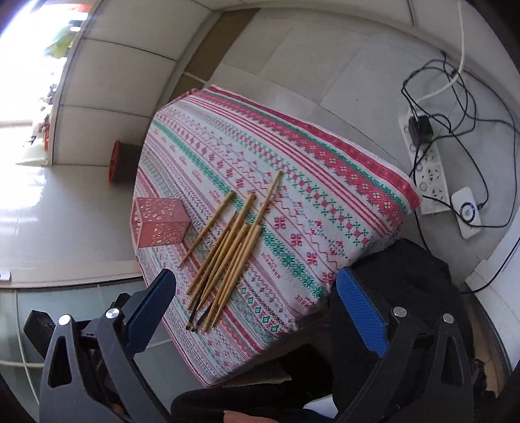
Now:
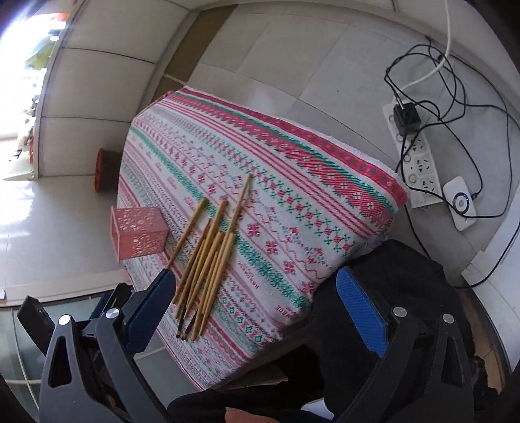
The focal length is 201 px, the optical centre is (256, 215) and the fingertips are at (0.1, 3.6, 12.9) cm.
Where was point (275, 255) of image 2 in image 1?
[299, 247]
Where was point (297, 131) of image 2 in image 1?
[324, 135]
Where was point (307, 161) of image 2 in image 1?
[333, 163]
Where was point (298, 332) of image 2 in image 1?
[315, 322]
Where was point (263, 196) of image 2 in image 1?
[291, 191]
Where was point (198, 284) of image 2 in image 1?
[217, 274]
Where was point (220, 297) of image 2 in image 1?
[239, 287]
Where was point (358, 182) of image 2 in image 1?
[377, 184]
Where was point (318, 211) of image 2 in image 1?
[341, 207]
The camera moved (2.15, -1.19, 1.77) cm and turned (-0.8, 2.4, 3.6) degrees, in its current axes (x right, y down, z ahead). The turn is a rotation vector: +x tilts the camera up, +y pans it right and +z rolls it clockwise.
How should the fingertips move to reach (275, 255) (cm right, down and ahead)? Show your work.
Match in image 1: (299, 247)
Lens distortion: small
Without the rotation = (299, 247) rotated by (0.8, -2.4, -3.6) degrees = (292, 241)
Shift in x = 292 - 275 = 17 px
Pixels from centre = 292 - 256 = 36 px
Depth = (focal length * move right - pixels from centre * move ahead) / shift = (201 * 2.15 - 36 * 1.77) / 17 = (432.15 - 63.72) / 17 = 368.43 / 17 = 21.7 cm
Right of the camera = (x - centre x) * depth / focal length = (275 - 256) * 21.7 / 201 = 2.1 cm
Down from the camera = (y - centre y) * depth / focal length = (255 - 215) * 21.7 / 201 = 4.3 cm
From the fingertips = (right, down, depth) - fingertips = (2.1, 4.3, 21.7) - (0.1, 3.6, 12.9) = (2.0, 0.7, 8.8) cm
Would the fingertips close on that exact spot? no
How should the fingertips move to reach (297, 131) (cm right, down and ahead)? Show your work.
Match in image 1: (324, 135)
Lens distortion: too large to triangulate
Depth by eye: about 19.8 cm
Right of the camera: about 4.3 cm
Down from the camera: about -9.0 cm
From the fingertips = (right, down, depth) - fingertips = (4.3, -9.0, 19.8) - (0.1, 3.6, 12.9) = (4.2, -12.6, 6.9) cm
Would the fingertips close on that exact spot? no
